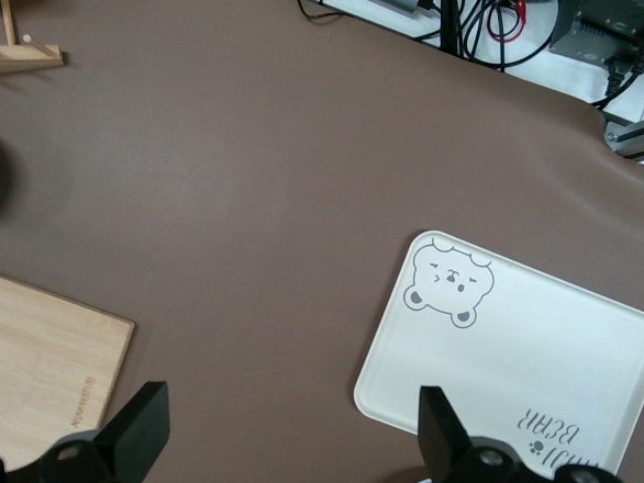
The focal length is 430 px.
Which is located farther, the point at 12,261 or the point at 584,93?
the point at 584,93

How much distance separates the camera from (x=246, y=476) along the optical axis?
56.7 centimetres

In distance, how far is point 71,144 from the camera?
0.567 meters

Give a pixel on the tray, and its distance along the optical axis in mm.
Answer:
(515,352), 577 mm

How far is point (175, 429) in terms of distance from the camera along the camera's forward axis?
565 millimetres

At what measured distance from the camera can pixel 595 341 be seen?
1.905 ft

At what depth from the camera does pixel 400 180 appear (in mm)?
579

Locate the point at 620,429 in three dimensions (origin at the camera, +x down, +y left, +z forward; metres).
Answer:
(0.260, -0.412, 0.579)

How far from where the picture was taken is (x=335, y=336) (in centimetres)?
57.4

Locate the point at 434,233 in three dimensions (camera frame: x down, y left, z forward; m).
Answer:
(-0.011, -0.152, 0.576)

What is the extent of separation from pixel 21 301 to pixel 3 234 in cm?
9.4

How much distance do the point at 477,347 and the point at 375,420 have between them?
0.171 m

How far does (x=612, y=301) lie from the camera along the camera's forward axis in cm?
58.1

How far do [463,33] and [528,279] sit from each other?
34.8cm

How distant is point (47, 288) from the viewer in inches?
22.16

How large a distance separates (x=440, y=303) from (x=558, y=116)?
1.000 feet
